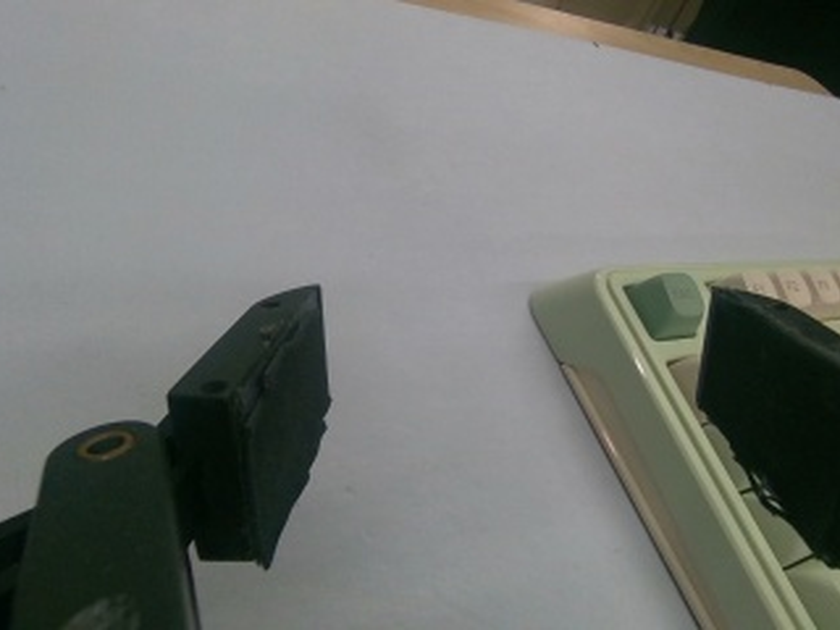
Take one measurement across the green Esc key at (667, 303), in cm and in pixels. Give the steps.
Real span ≈ 1.9 cm
Opposite edges: (657, 276), (679, 337)
Span in pixels = √((679 - 657)² + (337 - 276)²) = 65 px
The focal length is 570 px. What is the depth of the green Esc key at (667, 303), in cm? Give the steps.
Depth = focal length × real span / span in pixels = 570 × 1.9 / 65 = 16.7 cm
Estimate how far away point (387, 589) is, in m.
0.123
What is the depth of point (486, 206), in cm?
22.7
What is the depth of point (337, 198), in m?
0.198
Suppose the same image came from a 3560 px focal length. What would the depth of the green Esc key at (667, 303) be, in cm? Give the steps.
Depth = focal length × real span / span in pixels = 3560 × 1.9 / 65 = 104.1 cm
